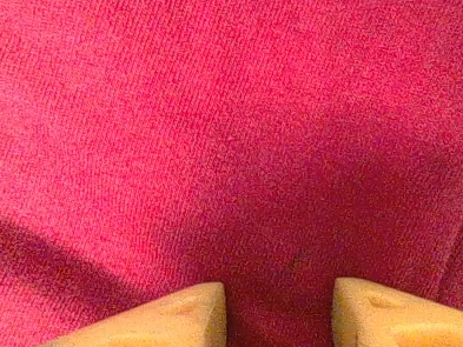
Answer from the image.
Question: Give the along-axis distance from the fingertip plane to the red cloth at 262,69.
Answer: Around 1.3 cm.

